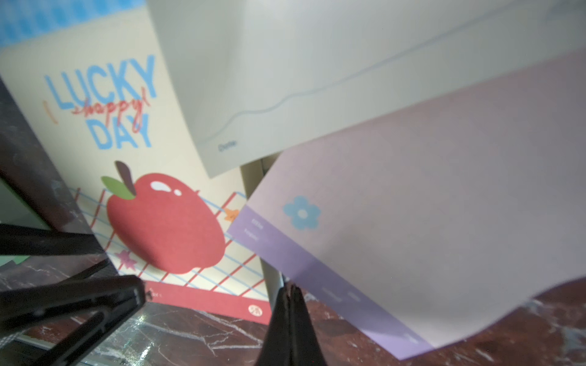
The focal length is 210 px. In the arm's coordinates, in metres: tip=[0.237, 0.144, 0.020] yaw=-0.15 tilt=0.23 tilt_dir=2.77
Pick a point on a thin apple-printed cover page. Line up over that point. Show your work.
Thin apple-printed cover page: at (86, 78)
Where the gripper would land: (289, 295)
Gap right in the image ≈ -0.070 m
Gap up in the image ≈ 0.087 m
Image right, in the arm's axes = (cos(yaw), sin(yaw)) = (cos(-0.15), sin(-0.15)) = (0.989, -0.149)
Image up, in the arm's axes = (-sin(yaw), cos(yaw)) = (0.149, 0.989)
Move = gap right × image right + gap up × image up = -0.070 × (0.989, -0.149) + 0.087 × (0.149, 0.989) = (-0.056, 0.096) m
Target = tip + move = (0.237, 0.144) + (-0.056, 0.096) = (0.181, 0.240) m
Distance to move = √((-0.056)² + 0.096²) = 0.111 m
Lined up to begin with (within 0.02 m)? 0.111 ≥ 0.02, so no
